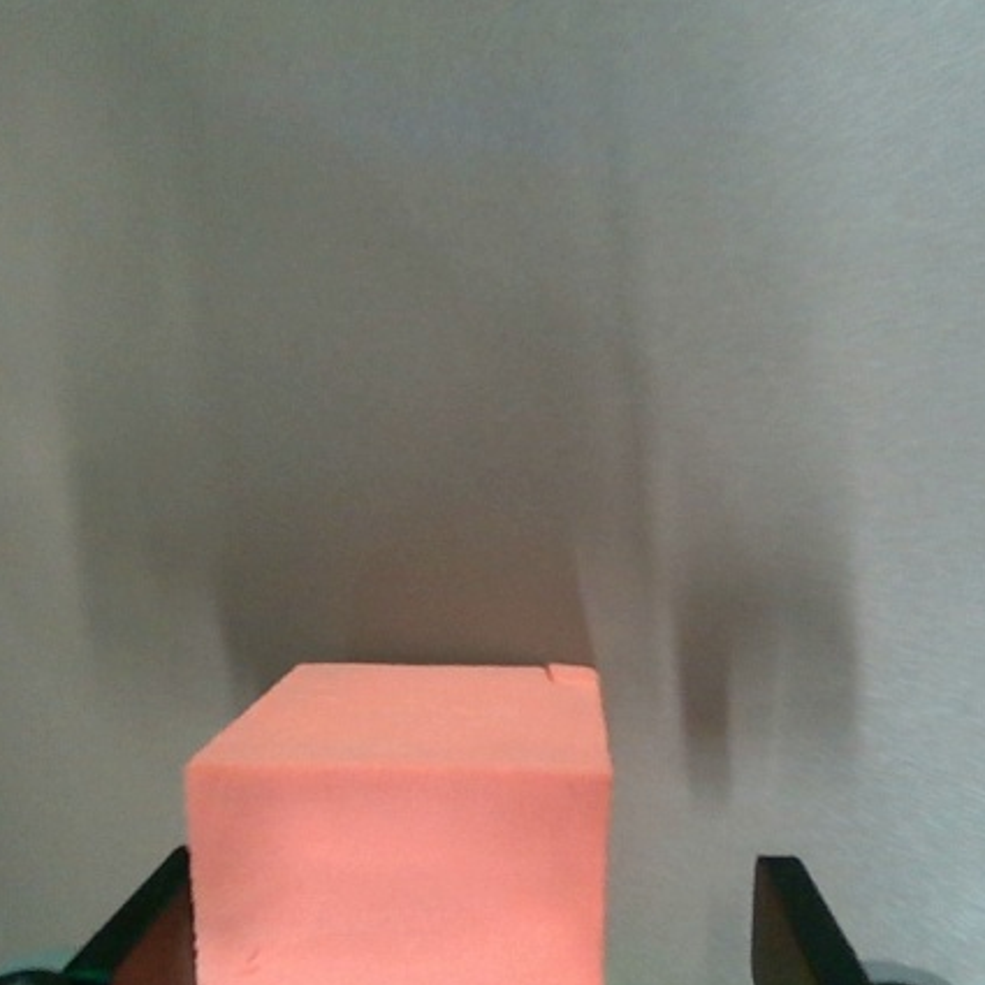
What is the fingertip distance to the orange block?
[A] 8.1cm [B] 5.1cm [C] 12.9cm

B

